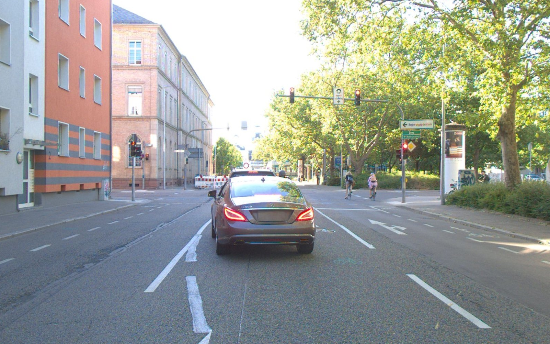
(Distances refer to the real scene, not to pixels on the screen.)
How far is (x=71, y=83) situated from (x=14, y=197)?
23.2 ft

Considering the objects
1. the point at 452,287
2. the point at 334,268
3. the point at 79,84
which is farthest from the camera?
the point at 79,84

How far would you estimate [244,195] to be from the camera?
9.98 metres

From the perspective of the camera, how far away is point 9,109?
60.7 ft

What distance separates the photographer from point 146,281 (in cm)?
795

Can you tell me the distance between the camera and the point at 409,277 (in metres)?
8.23

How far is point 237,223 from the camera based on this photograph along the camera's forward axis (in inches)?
376

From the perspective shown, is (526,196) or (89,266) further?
(526,196)

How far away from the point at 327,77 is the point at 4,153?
3843 cm

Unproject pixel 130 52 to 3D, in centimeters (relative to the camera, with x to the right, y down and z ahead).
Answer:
(-1262, -991, 4832)

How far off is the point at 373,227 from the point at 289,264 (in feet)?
23.6

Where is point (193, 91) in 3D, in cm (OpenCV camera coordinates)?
(-1068, -1002, 7274)

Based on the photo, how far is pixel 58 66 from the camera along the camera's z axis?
75.7 ft

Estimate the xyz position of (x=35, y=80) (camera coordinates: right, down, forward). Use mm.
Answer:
(-9183, -3348, 21182)

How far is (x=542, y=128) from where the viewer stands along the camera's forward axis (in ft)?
71.0

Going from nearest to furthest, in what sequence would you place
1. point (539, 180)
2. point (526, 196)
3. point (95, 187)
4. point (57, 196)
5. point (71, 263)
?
point (71, 263) < point (526, 196) < point (539, 180) < point (57, 196) < point (95, 187)

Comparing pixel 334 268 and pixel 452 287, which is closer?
pixel 452 287

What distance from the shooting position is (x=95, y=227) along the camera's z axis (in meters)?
16.0

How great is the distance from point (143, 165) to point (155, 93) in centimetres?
602

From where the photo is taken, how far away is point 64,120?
23.7m

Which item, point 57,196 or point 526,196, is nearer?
point 526,196

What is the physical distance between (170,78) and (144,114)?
8.93m

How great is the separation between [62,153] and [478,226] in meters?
17.4
